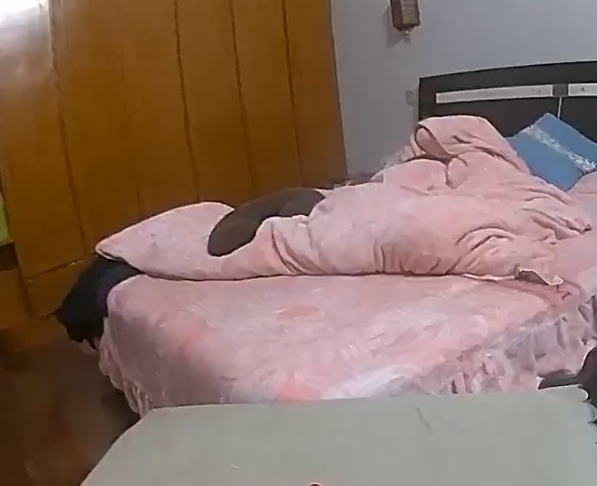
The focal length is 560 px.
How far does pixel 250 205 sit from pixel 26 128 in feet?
6.325

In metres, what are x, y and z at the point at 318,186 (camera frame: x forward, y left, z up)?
(3.979, -0.133, 0.400)

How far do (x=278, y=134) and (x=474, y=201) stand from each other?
2.585m

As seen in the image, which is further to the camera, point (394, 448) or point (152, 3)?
point (152, 3)

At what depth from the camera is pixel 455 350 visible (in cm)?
94.3

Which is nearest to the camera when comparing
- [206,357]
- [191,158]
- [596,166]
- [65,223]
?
[206,357]

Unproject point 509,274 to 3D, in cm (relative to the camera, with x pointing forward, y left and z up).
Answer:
(118.8, -46.8, -6.3)

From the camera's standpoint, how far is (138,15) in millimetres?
3161

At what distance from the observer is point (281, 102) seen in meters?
3.765

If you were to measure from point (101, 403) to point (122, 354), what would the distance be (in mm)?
593

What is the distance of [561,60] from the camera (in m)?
2.431

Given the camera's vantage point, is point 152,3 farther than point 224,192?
No

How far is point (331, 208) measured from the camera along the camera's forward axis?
147.5cm

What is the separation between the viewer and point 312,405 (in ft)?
2.279

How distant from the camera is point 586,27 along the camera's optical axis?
2275 millimetres

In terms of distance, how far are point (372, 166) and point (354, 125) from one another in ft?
1.087

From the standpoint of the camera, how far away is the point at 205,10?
3.383 metres

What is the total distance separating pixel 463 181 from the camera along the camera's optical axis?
1.676 meters

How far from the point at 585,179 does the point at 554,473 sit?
1.944m

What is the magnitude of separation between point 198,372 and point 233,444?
470mm

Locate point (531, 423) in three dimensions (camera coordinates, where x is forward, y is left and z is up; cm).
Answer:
(55.0, -25.2, -19.5)

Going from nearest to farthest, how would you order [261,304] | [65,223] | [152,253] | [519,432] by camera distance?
[519,432], [261,304], [152,253], [65,223]

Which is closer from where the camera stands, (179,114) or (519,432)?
(519,432)
